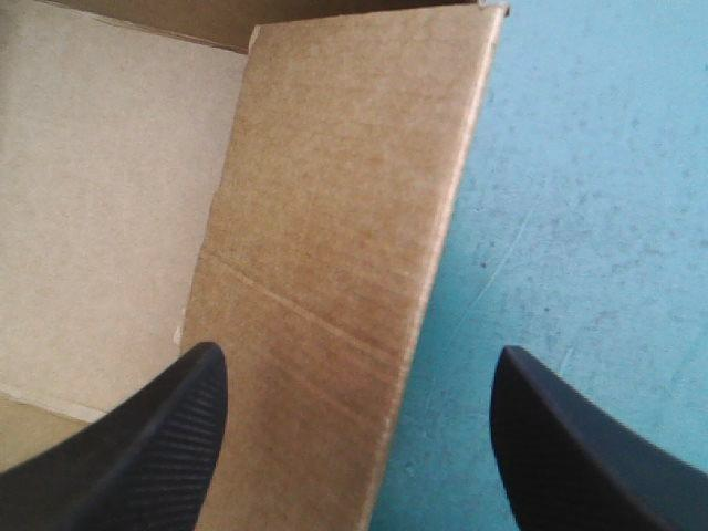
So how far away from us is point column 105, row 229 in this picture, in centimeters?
About 24.8 cm
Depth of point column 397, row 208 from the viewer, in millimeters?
About 126 mm
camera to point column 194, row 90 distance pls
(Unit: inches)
About 9.6 in
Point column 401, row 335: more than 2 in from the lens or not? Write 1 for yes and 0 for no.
1
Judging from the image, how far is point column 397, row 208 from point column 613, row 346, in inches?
About 5.8 in
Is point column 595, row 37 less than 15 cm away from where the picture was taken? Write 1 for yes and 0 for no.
0
